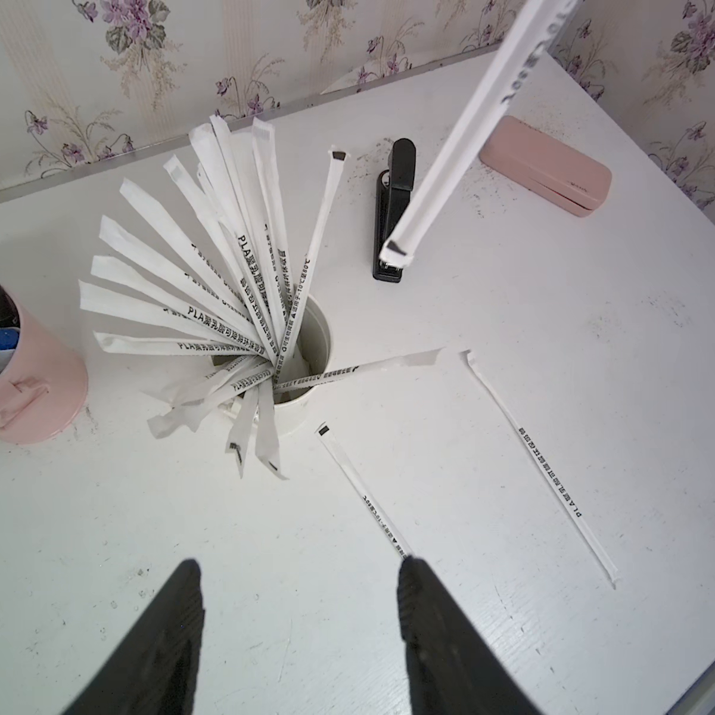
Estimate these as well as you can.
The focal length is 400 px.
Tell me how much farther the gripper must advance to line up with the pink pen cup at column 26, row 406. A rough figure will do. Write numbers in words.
nineteen centimetres
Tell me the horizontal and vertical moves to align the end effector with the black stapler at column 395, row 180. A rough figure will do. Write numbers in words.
right by nine centimetres; up by five centimetres
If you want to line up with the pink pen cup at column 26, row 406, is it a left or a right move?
left
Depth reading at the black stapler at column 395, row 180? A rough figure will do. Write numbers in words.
forty-five centimetres
